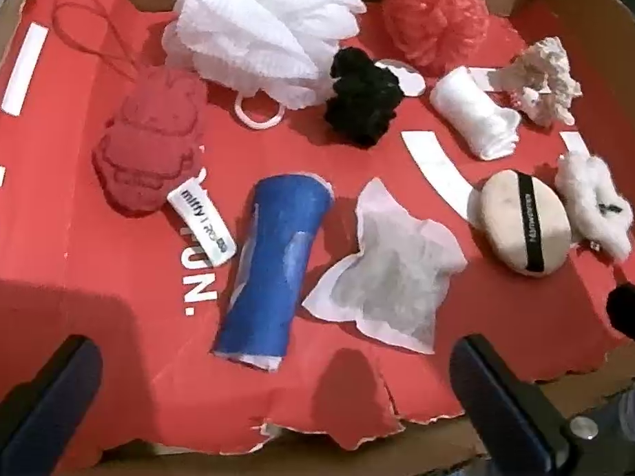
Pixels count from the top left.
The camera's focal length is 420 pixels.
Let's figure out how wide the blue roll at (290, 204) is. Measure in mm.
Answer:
25mm.
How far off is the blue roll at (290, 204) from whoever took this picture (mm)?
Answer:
161mm.
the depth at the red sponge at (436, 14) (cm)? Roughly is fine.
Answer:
19cm.
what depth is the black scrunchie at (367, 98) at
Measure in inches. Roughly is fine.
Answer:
7in.
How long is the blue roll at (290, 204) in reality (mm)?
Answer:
75mm.
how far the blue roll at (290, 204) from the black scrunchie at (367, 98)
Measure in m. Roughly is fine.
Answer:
0.06m.
